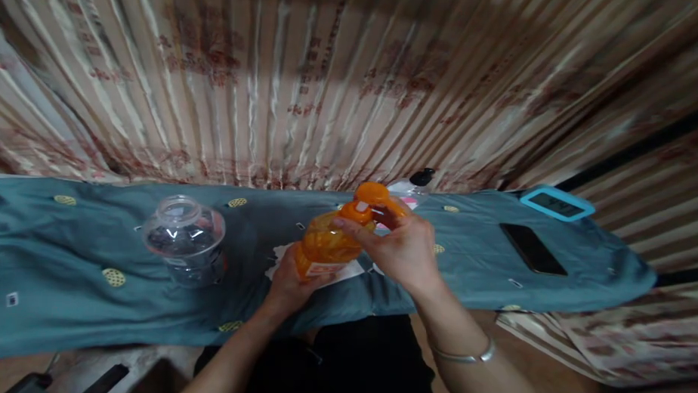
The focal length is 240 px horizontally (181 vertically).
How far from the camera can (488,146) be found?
1190 millimetres

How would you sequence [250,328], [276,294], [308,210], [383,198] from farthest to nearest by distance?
[308,210], [276,294], [250,328], [383,198]

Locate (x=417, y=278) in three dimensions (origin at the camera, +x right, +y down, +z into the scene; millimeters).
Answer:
(59, 100, 238)

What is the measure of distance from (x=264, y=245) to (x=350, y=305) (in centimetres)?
19.8

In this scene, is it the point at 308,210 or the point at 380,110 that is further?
the point at 380,110

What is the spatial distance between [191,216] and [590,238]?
3.164 feet

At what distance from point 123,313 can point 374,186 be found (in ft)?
1.323

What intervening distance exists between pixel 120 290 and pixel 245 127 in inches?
26.88

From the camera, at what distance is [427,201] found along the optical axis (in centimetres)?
69.1

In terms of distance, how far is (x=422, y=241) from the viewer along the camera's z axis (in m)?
0.243

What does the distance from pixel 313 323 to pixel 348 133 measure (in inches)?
30.01

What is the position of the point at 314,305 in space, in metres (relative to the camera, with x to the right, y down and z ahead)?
(-0.058, 0.234, 0.387)

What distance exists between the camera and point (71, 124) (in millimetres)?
646

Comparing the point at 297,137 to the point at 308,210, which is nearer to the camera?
the point at 308,210

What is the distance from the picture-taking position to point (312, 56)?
2.039ft

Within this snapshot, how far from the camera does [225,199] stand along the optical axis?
19.07 inches

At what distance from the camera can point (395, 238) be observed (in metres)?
0.243

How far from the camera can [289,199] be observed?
53.7cm

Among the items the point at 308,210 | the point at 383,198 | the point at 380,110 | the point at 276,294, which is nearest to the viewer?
the point at 383,198

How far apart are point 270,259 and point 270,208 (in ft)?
0.474

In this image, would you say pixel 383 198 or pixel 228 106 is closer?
pixel 383 198

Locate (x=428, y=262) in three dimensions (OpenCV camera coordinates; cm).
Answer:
(7.1, 8.1, 24.6)

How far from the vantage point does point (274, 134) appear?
2.626 feet
